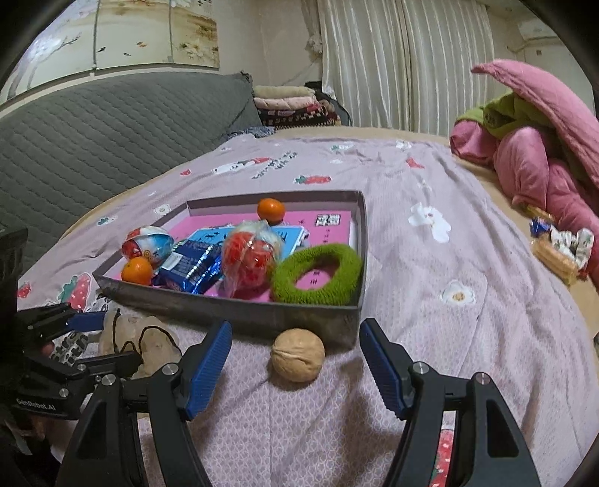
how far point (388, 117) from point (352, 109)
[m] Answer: 0.416
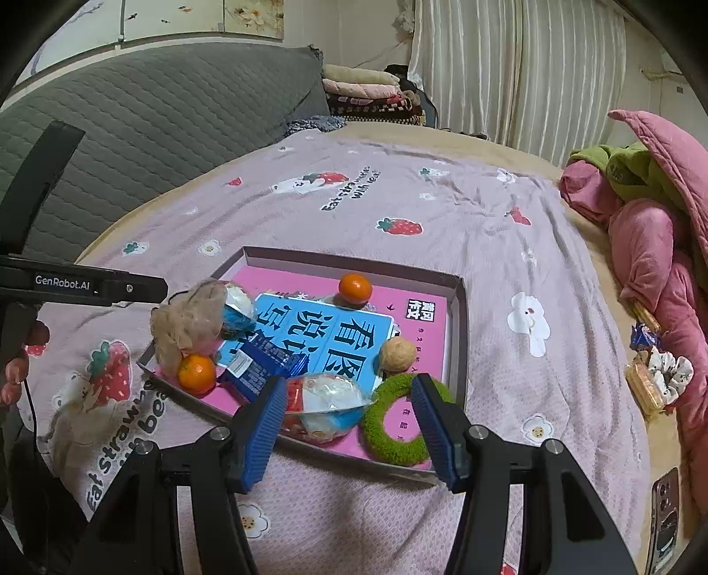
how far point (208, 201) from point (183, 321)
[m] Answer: 0.470
